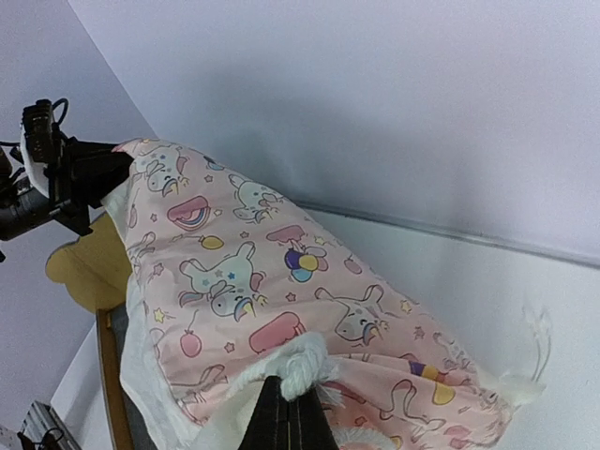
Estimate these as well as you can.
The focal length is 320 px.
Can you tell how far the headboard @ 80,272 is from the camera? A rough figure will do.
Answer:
approximately 481mm
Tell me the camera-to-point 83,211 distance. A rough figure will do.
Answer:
approximately 276mm
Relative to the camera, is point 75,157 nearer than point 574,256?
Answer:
yes
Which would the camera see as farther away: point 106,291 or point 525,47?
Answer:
point 106,291
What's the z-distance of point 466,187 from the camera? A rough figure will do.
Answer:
approximately 446mm
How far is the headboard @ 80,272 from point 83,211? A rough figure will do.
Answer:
approximately 282mm
